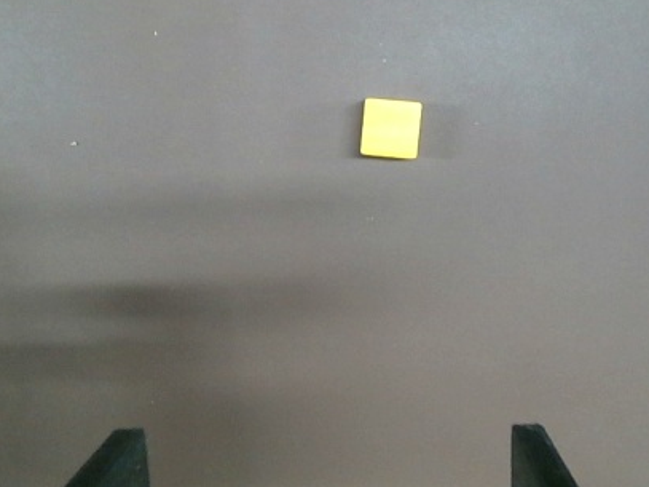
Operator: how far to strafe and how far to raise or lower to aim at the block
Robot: right: 31mm / up: 81mm
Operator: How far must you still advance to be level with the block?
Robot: about 393mm
